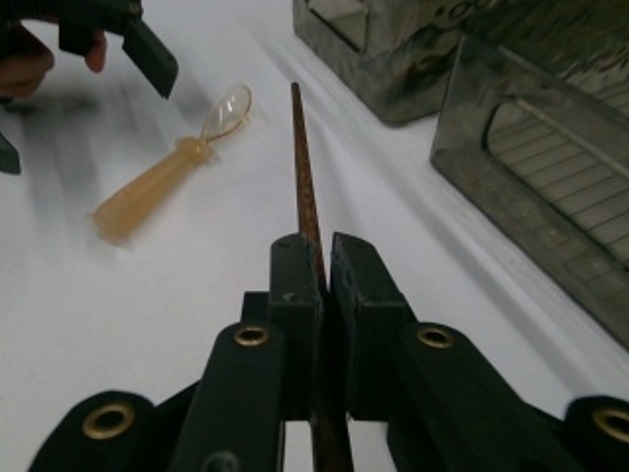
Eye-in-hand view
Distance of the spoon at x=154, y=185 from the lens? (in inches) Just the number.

8.7

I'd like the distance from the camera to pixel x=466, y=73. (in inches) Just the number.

7.6

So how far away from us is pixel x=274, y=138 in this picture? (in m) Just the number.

0.263

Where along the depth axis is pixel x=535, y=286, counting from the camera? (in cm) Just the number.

19.4

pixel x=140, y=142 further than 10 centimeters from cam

Yes

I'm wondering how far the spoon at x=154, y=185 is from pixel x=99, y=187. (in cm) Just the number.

4.3

